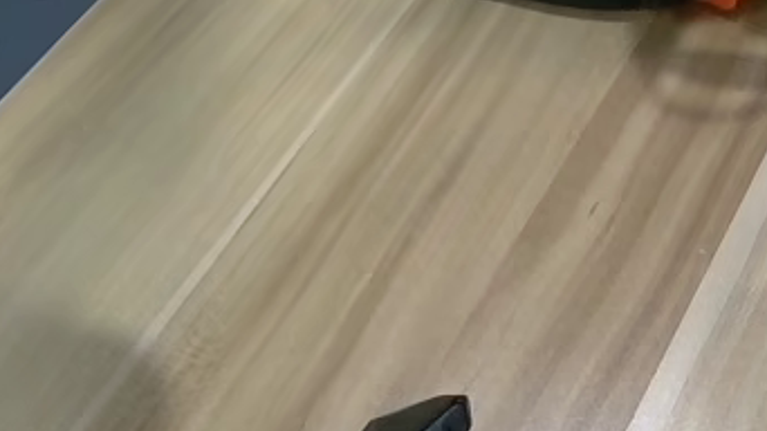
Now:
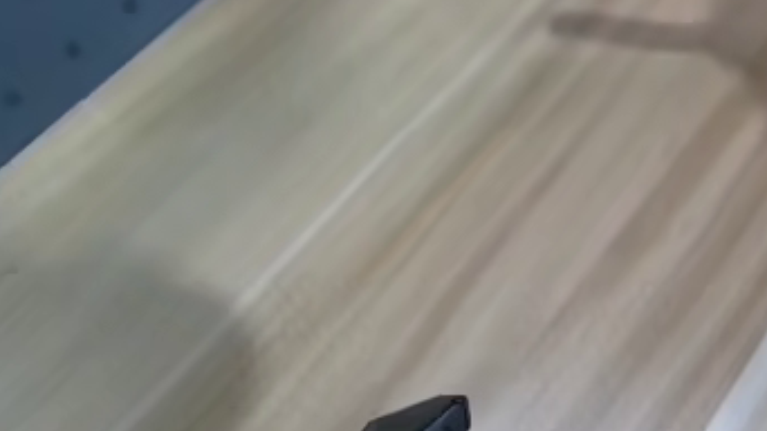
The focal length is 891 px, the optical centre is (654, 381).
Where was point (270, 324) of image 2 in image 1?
[178, 359]
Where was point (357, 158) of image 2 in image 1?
[251, 175]
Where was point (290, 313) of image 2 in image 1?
[198, 343]
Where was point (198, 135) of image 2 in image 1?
[82, 170]
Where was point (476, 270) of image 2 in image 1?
[386, 276]
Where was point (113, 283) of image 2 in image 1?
[9, 335]
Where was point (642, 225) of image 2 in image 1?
[551, 210]
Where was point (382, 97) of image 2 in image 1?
[270, 109]
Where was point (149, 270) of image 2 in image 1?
[45, 317]
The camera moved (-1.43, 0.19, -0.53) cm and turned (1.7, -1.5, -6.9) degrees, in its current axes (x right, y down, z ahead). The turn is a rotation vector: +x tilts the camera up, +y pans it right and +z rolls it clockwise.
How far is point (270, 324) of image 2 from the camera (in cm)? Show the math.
Same point in image 1: (178, 359)
Lens distortion: small
With the camera's turn undone = (178, 359) rotated by (-1.7, 1.5, 6.9) degrees = (212, 331)
Parallax in x = 212 - 270 = -58 px
Pixels from centre = 212 - 654 = -442 px
Depth = (focal length * move right - pixels from centre * move ahead) / parallax = (891 * (-1.43) - (-442) * (-0.53)) / (-58) = (-1274.13 - 234.26) / (-58) = -1508.39 / (-58) = 26.0 cm
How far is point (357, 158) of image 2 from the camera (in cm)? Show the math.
Same point in image 1: (251, 175)
Lens distortion: small
With the camera's turn undone = (251, 175) rotated by (-1.7, 1.5, 6.9) degrees = (307, 160)
Parallax in x = 307 - 357 = -50 px
Pixels from centre = 307 - 654 = -347 px
Depth = (focal length * move right - pixels from centre * move ahead) / parallax = (891 * (-1.43) - (-347) * (-0.53)) / (-50) = (-1274.13 - 183.91) / (-50) = -1458.04 / (-50) = 29.2 cm
